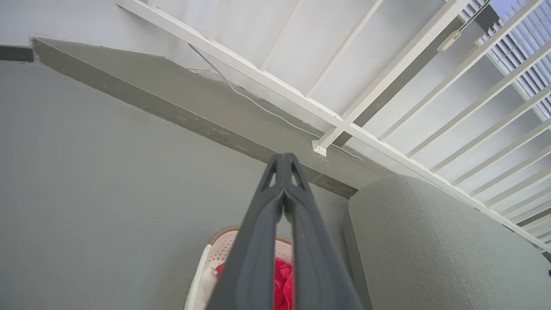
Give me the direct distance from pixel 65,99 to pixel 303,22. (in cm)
I get 84.3cm.

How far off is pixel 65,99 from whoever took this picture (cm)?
Roughly 56.2cm.

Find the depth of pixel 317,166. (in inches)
Around 34.0in.

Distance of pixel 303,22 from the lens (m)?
About 0.847m from the camera.

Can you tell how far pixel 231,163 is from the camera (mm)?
730mm.

